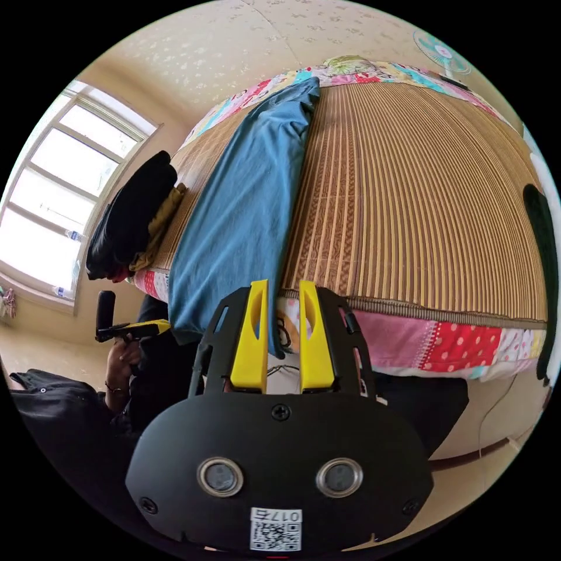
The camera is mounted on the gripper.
### Measure the striped mat seen at <409, 193> to the spot at pixel <218, 268>, straight line.
0.350 metres.

### If I'm looking through this camera, how far away is the spot at pixel <255, 186>?
0.312 metres.

### Guess how far the spot at pixel <204, 261> is from the lens.
0.320 metres.

### For this photo, is the spot at pixel <229, 234> or the striped mat seen at <409, 193> closer to the camera?
The striped mat seen at <409, 193>.

